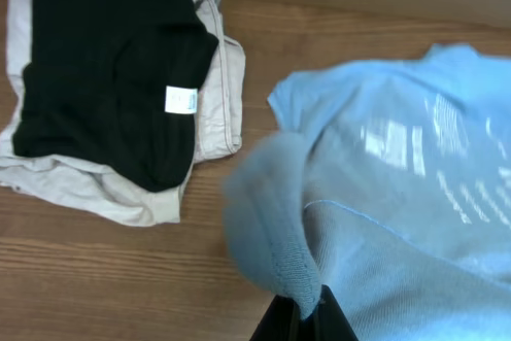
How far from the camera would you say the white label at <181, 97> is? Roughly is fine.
0.34 m
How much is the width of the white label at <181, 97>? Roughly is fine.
0.03 m
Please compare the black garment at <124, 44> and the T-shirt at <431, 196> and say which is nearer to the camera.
the black garment
